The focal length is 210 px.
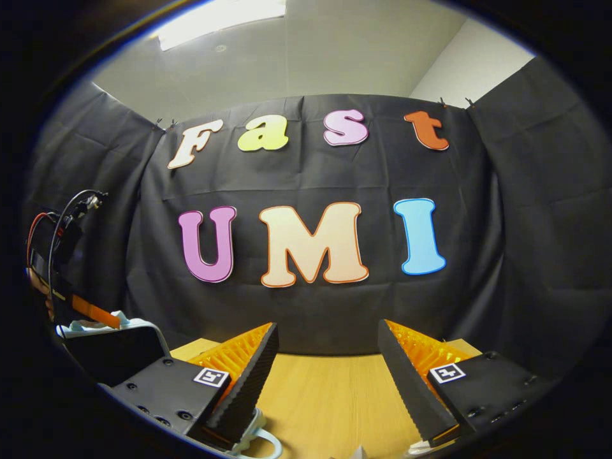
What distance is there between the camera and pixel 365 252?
0.720 m

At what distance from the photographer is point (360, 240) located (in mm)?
731

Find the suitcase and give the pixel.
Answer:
[92, 327]

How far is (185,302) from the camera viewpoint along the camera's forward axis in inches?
29.44

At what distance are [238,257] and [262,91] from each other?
2296mm

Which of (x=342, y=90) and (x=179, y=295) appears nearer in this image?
(x=179, y=295)

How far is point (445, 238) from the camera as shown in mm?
674

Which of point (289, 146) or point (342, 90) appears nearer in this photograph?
point (289, 146)

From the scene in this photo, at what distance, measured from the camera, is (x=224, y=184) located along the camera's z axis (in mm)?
819

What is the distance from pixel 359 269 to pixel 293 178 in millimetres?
481

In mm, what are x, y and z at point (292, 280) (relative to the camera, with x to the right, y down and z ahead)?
(-52, 212, 723)

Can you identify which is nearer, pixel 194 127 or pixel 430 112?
pixel 430 112

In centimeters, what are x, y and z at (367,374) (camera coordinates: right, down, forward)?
(19.2, 56.0, 50.3)

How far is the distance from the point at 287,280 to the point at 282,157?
57.2 cm

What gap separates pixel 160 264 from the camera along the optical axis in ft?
2.553

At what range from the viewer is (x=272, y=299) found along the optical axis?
0.720 meters

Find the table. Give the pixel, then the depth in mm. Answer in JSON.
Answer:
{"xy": [328, 389], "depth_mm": 438}

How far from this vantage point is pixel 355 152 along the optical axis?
80.4 cm

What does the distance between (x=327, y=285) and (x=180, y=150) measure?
1.086 meters
